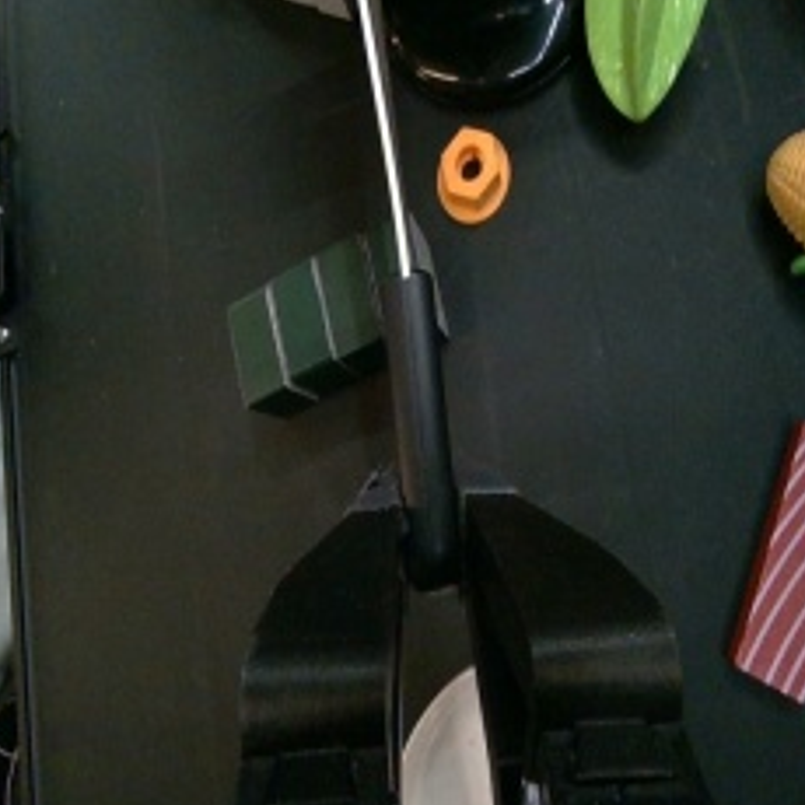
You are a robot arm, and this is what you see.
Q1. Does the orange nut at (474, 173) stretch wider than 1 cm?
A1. yep

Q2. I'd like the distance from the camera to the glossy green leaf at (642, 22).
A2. around 20.5 cm

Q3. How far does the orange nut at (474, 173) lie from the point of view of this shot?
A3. around 25.0 cm

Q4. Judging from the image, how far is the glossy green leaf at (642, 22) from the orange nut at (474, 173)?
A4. around 7.9 cm

